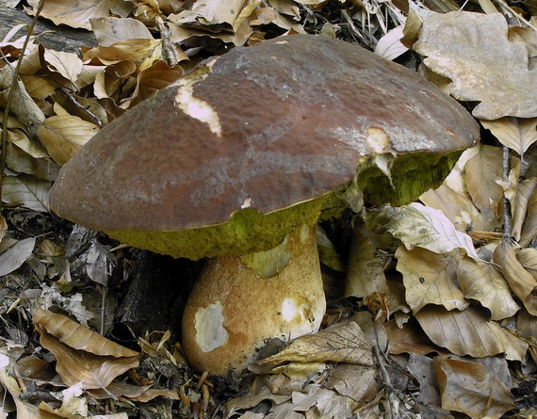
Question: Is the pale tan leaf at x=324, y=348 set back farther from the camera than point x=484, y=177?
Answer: no

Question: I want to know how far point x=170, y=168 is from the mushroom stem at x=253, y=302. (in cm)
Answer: 10.7 cm

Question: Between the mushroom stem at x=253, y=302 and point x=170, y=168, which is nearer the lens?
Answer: point x=170, y=168

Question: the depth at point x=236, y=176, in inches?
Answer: 13.2 in

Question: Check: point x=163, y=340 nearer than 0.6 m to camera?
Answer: yes

